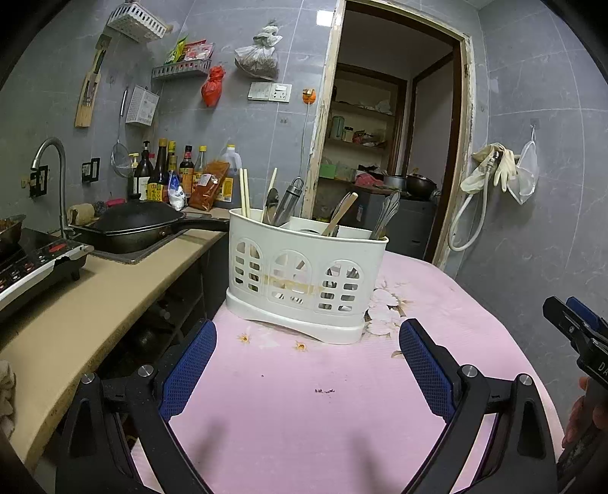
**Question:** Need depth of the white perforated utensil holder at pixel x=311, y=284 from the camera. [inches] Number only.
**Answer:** 9.7

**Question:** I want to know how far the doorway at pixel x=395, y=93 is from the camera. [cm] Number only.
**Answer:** 179.5

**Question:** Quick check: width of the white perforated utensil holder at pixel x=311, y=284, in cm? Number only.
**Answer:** 17.5

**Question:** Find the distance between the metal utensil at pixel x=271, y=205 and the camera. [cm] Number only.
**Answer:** 24.3

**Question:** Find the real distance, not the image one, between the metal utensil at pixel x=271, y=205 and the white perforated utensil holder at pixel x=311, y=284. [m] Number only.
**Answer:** 0.095

